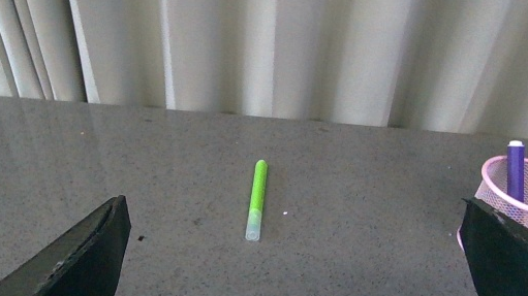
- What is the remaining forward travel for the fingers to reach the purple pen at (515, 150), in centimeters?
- about 28.1 centimeters
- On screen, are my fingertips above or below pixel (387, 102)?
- below
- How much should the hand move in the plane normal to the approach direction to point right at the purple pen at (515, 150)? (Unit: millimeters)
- right by 264 millimeters, down by 165 millimeters
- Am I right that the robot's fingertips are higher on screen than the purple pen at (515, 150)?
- no
